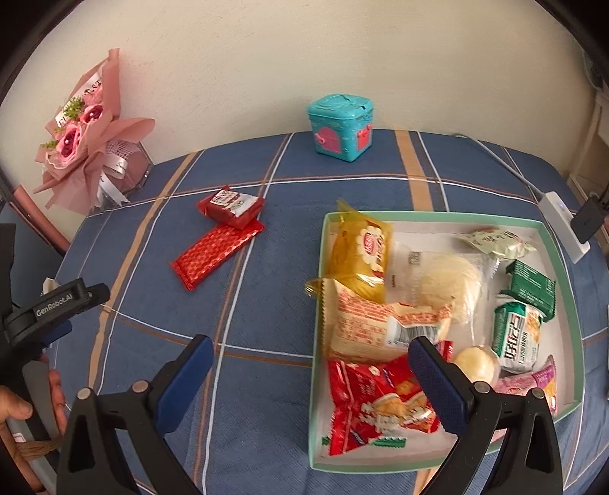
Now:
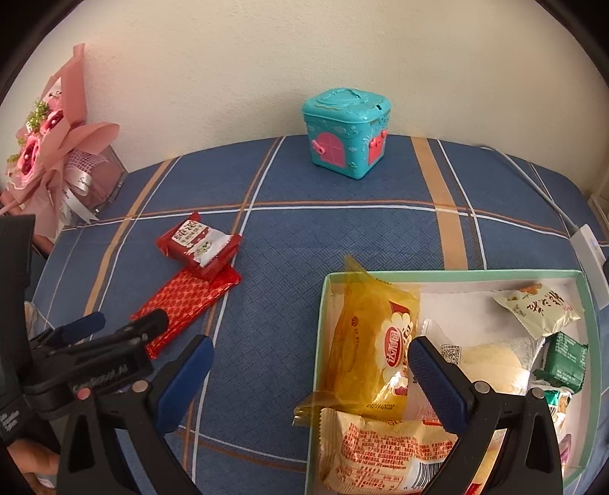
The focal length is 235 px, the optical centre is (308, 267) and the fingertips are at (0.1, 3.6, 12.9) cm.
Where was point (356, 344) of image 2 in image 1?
[345, 245]
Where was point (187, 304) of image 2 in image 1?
[222, 247]
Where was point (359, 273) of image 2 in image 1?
[350, 212]
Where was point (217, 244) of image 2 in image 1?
[248, 202]
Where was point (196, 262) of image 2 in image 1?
[232, 214]
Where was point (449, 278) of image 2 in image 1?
[417, 218]
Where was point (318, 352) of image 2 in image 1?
[321, 262]
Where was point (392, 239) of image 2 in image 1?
[374, 198]
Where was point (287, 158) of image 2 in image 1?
[296, 148]
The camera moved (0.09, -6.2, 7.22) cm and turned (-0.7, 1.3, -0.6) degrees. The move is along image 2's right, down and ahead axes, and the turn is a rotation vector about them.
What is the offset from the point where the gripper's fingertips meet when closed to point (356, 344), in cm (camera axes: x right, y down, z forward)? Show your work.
Match in image 1: (345, 245)
Lens distortion: small
Without the rotation = (345, 245) rotated by (0.7, -1.3, 0.6) degrees = (340, 243)
Disparity in y = 243 − 344 = -101 px
Pixels from centre = 243 − 267 = -24 px
Depth = (focal length × move down − pixels from centre × move ahead) ÷ disparity = (235 × (-6.2) − (-24) × 7.22) ÷ (-101) = (-1457 − (-173.28)) ÷ (-101) = -1283.72 ÷ (-101) = 12.7 cm
Right of the camera ≈ 2.8 cm
Down from the camera ≈ 4.4 cm
From the fingertips = (right, down, depth) − fingertips = (2.8, 4.4, 12.7) − (0.1, 3.6, 12.9) = (2.7, 0.8, -0.2) cm
Is that point where the fingertips would close? maybe
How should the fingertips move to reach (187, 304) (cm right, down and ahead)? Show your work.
Match in image 1: (222, 247)
Lens distortion: too large to triangulate
Depth by eye ≈ 19.0 cm
Right of the camera ≈ -11.0 cm
Down from the camera ≈ 3.3 cm
From the fingertips = (right, down, depth) − fingertips = (-11.0, 3.3, 19.0) − (0.1, 3.6, 12.9) = (-11.1, -0.3, 6.1) cm
Is that point where the fingertips would close? no
